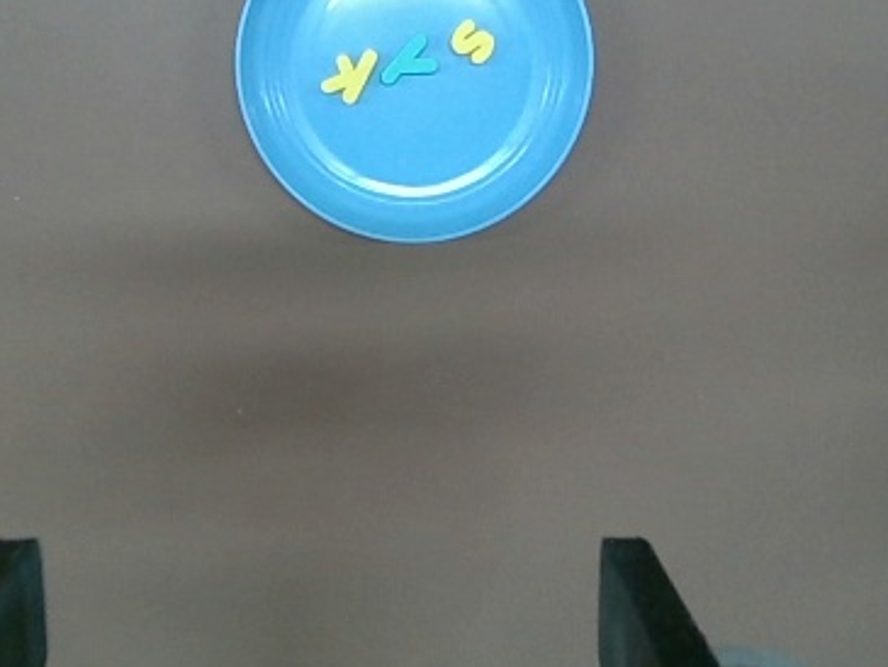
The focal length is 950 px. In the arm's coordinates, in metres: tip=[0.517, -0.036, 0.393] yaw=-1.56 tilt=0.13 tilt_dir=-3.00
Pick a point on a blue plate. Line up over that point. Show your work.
Blue plate: pixel (412, 40)
Going straight down, the gripper lands at: (354, 165)
Error right in the image ≈ 0.035 m
Error up in the image ≈ 0.071 m
Image right, in the arm's axes = (cos(yaw), sin(yaw)) = (cos(-1.56), sin(-1.56)) = (0.011, -1.000)
Image up, in the arm's axes = (-sin(yaw), cos(yaw)) = (1.000, 0.011)
Move = error right · image right + error up · image up = 0.035 · (0.011, -1.000) + 0.071 · (1.000, 0.011) = (0.071, -0.034) m
Target = tip + move = (0.517, -0.036) + (0.071, -0.034) = (0.588, -0.070) m
Length of the move = √(0.071² + (-0.034)²) = 0.079 m
Lined up before moving (within 0.02 m)? 0.079 ≥ 0.02, so no
